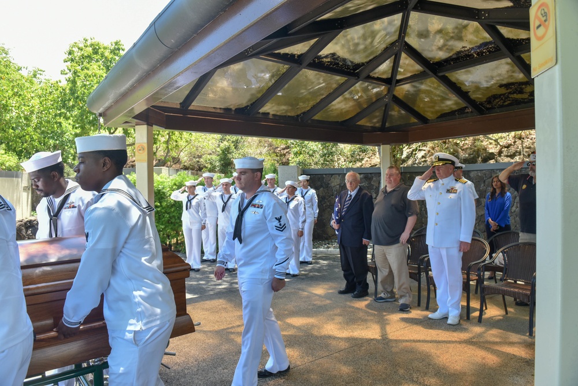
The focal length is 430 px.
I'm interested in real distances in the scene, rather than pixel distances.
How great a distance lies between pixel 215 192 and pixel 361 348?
7051 mm

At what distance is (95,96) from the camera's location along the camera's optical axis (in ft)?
17.7

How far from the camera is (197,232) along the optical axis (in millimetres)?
10094

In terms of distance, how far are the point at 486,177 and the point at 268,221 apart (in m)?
9.54

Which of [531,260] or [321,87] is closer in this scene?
[531,260]

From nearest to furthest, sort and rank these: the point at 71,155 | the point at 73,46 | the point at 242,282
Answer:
the point at 242,282
the point at 73,46
the point at 71,155

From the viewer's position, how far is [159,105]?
629 centimetres

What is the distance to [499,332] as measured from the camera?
4852 mm

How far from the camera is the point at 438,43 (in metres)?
5.81

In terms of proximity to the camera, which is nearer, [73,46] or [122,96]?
[122,96]

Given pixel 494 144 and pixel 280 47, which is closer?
pixel 280 47

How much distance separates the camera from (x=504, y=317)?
5414mm

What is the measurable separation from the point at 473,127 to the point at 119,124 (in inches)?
236

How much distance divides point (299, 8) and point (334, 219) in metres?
4.99

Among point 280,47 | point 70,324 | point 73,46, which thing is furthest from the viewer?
point 73,46

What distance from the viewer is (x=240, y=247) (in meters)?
3.71

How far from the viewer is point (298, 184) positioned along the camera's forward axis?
11.1m

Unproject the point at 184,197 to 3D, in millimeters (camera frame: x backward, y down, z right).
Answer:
(-10469, 98, -2515)

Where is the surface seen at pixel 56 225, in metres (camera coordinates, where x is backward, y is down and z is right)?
(-3.88, 0.29, -2.08)

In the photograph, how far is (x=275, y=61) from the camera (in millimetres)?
5578

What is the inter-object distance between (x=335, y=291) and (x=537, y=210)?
18.4 ft

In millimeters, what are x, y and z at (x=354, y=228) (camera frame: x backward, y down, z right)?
(-6898, 560, 1033)

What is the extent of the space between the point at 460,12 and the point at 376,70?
71.9 inches
